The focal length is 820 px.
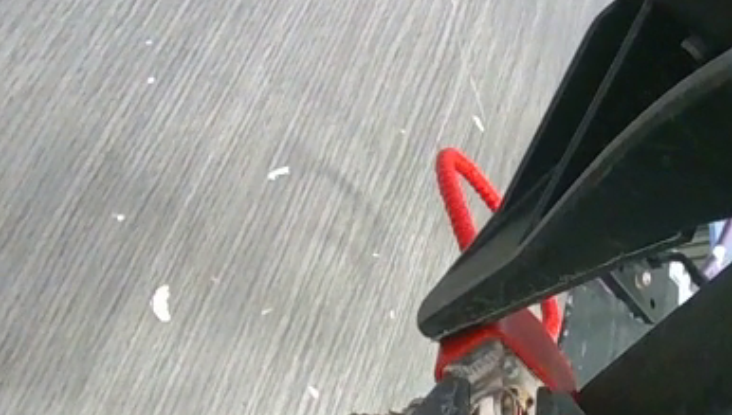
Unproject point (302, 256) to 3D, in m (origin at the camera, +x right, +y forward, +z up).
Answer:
(-0.021, 0.295, -0.018)

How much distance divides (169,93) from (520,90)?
201mm

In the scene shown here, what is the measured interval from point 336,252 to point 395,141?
6.0 centimetres

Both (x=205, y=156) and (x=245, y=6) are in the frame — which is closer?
(x=205, y=156)

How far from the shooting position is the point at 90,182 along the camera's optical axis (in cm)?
24.7

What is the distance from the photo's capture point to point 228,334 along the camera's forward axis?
0.268m

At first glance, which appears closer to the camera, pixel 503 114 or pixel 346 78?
pixel 346 78

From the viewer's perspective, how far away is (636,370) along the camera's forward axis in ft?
0.547

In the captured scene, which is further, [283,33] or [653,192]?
[283,33]

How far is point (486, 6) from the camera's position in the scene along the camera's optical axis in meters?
0.410

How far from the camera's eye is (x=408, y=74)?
1.170 feet

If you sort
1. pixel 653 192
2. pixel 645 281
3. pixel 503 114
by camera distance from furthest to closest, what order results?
pixel 645 281 → pixel 503 114 → pixel 653 192

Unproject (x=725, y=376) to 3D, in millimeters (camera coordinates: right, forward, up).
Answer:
(66, 141, -31)

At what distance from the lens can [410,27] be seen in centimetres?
36.3

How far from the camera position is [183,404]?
25.2 cm

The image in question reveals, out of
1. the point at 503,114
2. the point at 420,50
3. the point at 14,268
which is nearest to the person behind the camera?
the point at 14,268

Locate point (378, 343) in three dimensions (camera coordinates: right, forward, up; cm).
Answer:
(0.5, 31.3, -5.2)

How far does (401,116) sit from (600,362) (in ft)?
0.590

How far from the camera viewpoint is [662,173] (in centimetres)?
10.8

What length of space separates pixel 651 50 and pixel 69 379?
0.568ft

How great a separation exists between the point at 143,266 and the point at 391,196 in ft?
0.369

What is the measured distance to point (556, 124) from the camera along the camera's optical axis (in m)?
0.162

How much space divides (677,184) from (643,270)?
374mm
